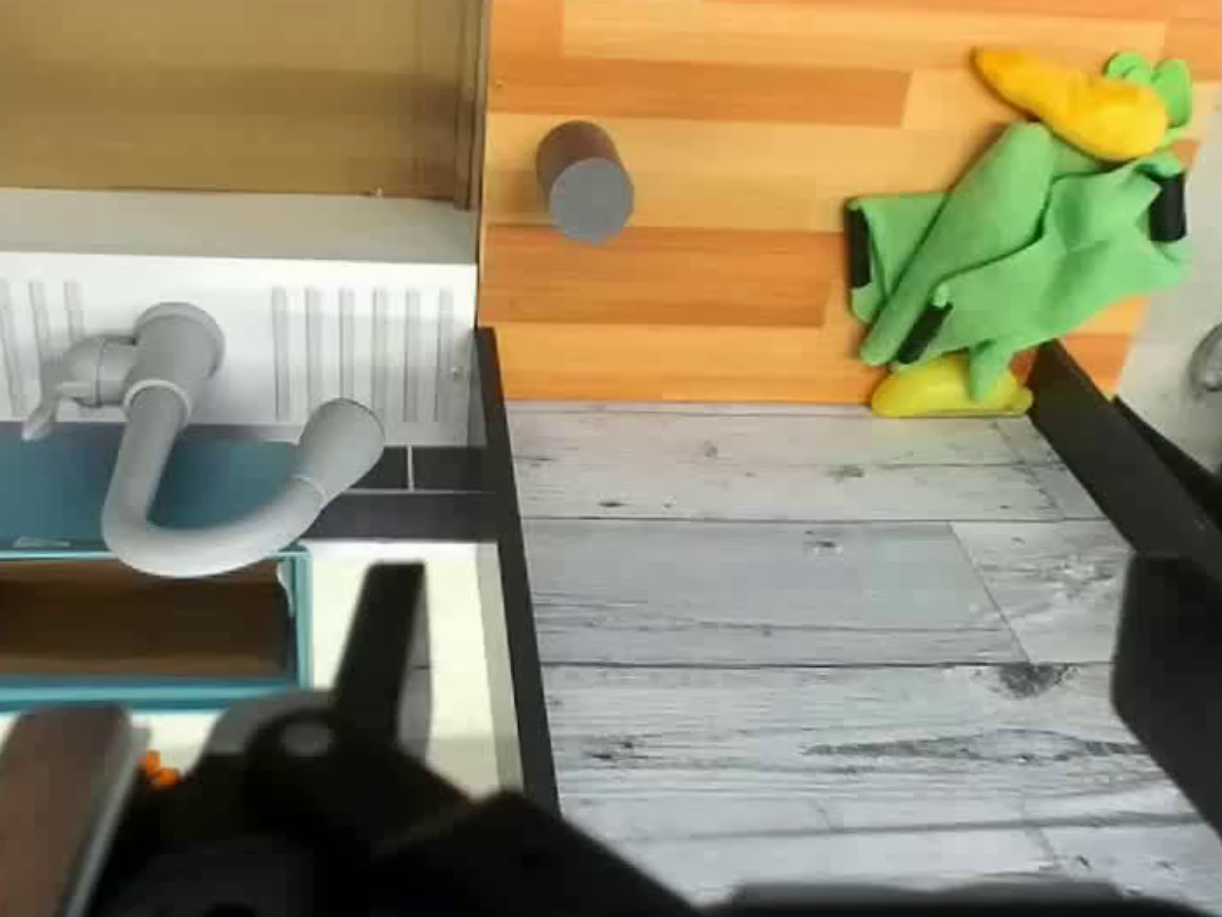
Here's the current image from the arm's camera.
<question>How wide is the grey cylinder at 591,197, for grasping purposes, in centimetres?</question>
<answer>Best guess: 4.3 centimetres.</answer>
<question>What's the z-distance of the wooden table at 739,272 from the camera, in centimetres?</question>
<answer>Depth: 71.7 centimetres.</answer>
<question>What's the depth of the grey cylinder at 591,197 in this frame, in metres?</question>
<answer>Roughly 0.619 metres.</answer>
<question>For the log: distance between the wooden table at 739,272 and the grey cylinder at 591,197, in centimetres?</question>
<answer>Around 13.2 centimetres.</answer>
